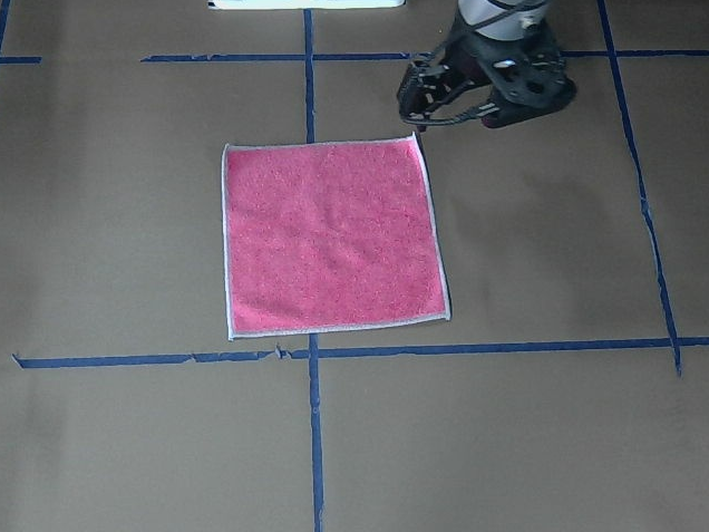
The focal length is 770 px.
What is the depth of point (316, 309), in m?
0.848
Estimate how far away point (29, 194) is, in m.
0.894
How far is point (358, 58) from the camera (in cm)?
100.2
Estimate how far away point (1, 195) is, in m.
0.892
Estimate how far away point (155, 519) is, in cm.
75.9
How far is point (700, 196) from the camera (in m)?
0.937
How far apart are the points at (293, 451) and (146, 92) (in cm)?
48.6
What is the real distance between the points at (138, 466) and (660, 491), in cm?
53.3
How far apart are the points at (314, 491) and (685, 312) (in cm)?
46.0
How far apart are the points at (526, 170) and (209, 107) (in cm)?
40.1
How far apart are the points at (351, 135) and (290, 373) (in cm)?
31.1
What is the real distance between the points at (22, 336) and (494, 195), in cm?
55.5
